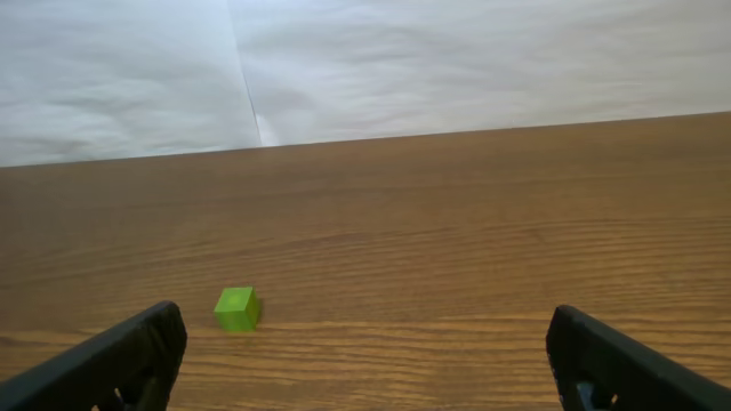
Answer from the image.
From the end effector fingertips to the green cube it is 0.24 m.
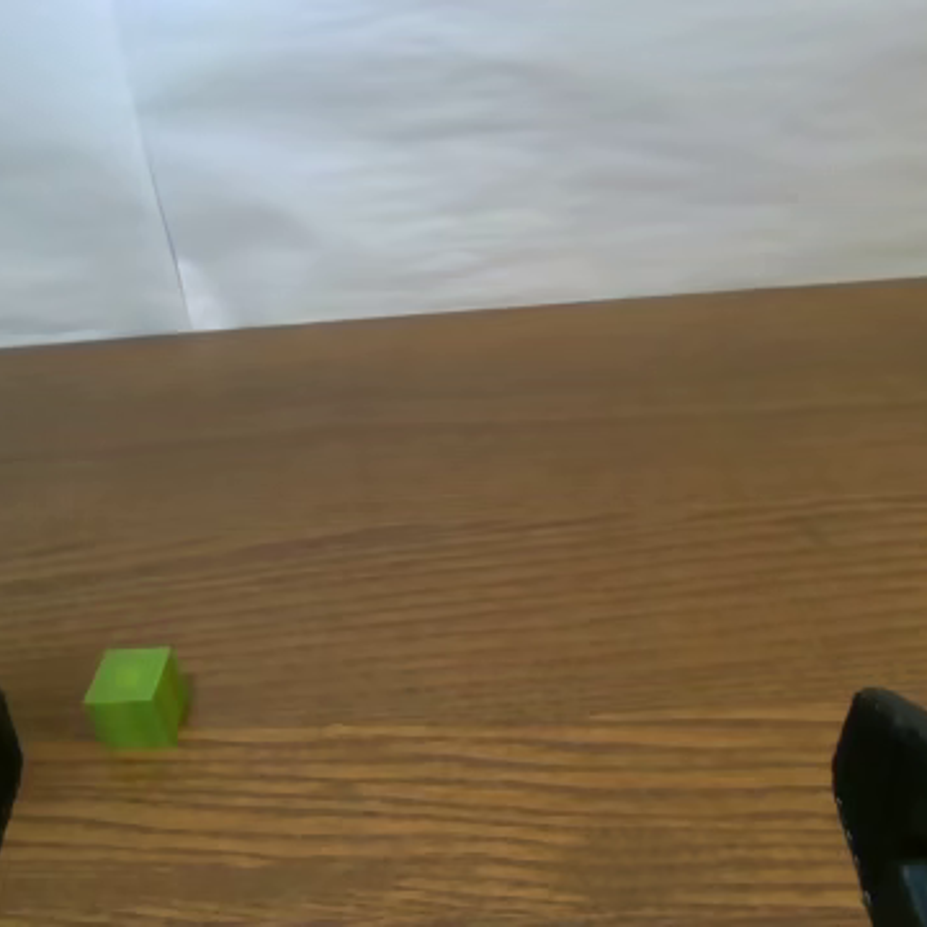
From the end effector fingertips to the green cube it is 0.24 m.
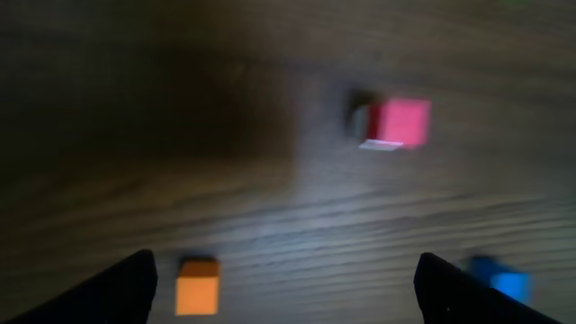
From the end effector fingertips to the orange cube it is 0.11 m.
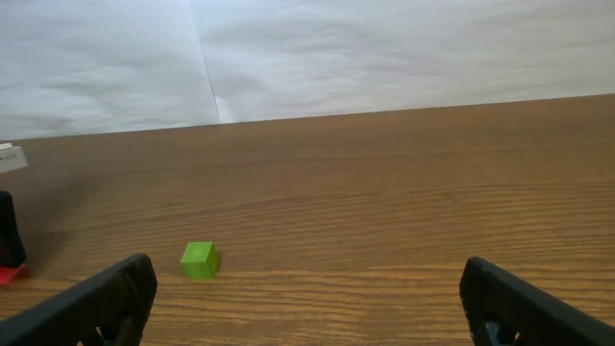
From the end effector fingertips to the green cube it is 0.24 m.
